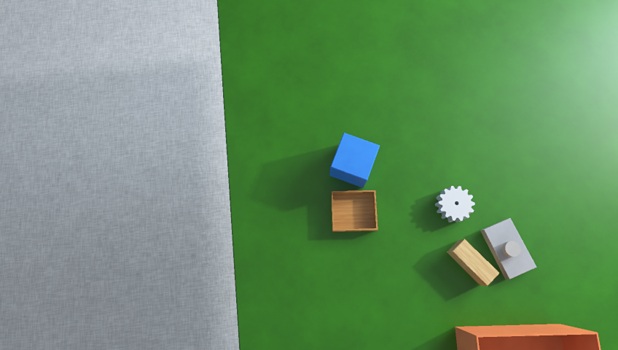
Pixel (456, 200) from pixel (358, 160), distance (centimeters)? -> 16.0 centimetres
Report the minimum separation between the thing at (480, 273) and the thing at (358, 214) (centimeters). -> 10.8 centimetres
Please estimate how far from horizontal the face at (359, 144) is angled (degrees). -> 0°
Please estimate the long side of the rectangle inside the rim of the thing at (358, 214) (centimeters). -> 6.2 centimetres
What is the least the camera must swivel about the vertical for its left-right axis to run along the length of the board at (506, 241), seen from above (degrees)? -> 67°
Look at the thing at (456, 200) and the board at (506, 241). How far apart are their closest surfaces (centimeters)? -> 2.8 centimetres
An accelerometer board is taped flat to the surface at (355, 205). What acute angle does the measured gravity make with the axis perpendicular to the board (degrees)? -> 0°
